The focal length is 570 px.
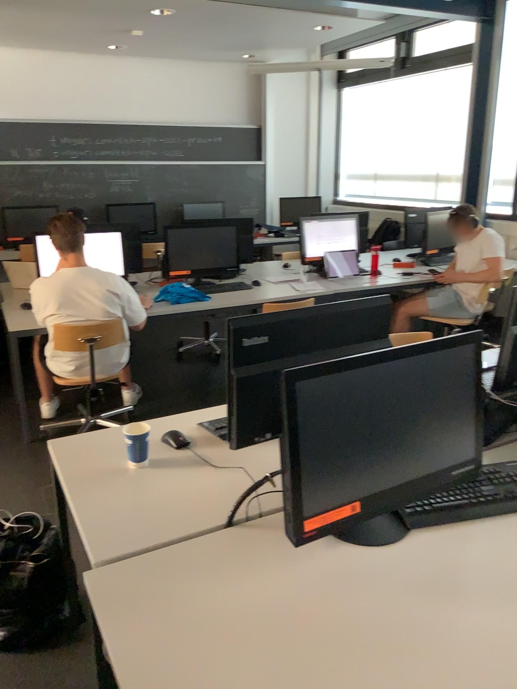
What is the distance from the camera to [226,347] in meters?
1.56

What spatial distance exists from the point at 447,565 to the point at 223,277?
3320 millimetres

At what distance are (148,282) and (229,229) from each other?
0.79 m

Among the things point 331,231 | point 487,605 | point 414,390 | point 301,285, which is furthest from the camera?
point 331,231

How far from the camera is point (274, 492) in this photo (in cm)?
157

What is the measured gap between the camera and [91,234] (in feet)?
12.8

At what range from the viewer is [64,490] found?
1.57 metres

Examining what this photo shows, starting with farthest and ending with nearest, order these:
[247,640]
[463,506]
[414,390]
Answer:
[463,506], [414,390], [247,640]

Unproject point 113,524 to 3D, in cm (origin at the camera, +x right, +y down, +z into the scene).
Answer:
(-36, 46, 142)

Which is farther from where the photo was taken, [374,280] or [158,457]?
[374,280]

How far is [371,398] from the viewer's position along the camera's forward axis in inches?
51.0

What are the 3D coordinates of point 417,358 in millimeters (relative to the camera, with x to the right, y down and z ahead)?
(377, 50, 1353)

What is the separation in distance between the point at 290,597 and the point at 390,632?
0.21 metres

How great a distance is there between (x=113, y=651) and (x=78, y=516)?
1.48ft

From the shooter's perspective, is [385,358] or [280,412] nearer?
[280,412]

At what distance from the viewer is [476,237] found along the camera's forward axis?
433 cm

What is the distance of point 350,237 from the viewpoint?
484cm

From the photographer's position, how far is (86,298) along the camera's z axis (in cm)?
305

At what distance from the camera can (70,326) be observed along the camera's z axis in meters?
3.08

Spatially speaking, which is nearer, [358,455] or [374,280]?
[358,455]

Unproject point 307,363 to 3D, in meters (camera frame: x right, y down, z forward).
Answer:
(0.11, 0.06, 1.28)

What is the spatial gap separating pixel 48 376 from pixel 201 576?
2.37 metres

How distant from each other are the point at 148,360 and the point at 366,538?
364cm
